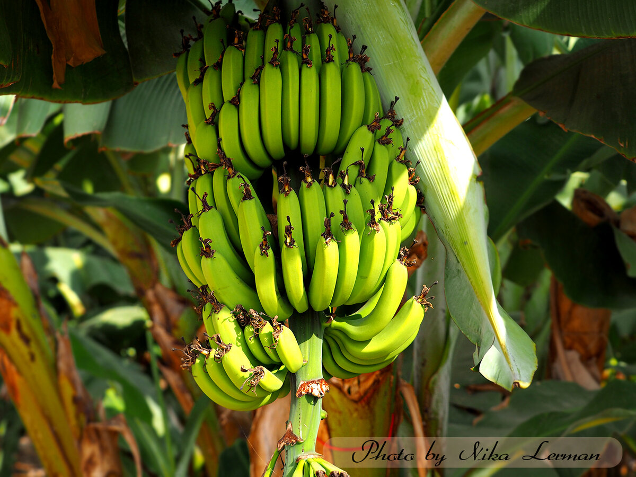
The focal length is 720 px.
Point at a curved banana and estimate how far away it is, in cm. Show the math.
Location: (272, 104)
Edge pixels: (271, 25), (274, 158)
Apparent size = sqrt((274 - 271)**2 + (158 - 25)**2) = 133 px
Actual size ~ 18.8 cm
Distance from the camera = focal length * actual size / apparent size = 720 * 18.8 / 133 = 101.8 cm
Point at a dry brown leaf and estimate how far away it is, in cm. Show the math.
Location: (592, 209)
Edge pixels: (573, 197), (617, 223)
Apparent size = sqrt((617 - 573)**2 + (223 - 197)**2) = 51 px
Actual size ~ 11.9 cm
Distance from the camera = focal length * actual size / apparent size = 720 * 11.9 / 51 = 168.0 cm
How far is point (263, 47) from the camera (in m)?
1.058
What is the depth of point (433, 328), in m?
1.318
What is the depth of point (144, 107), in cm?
162.4
